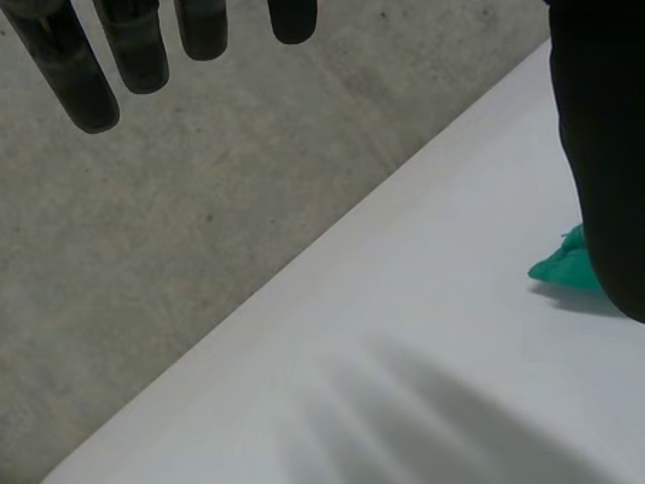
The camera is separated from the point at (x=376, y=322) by 15.7 inches.
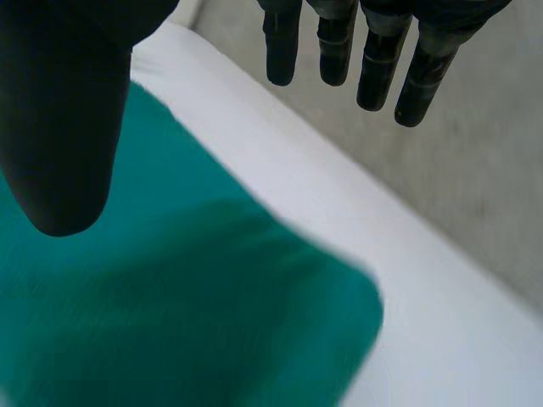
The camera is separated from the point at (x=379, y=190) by 23.3 inches.
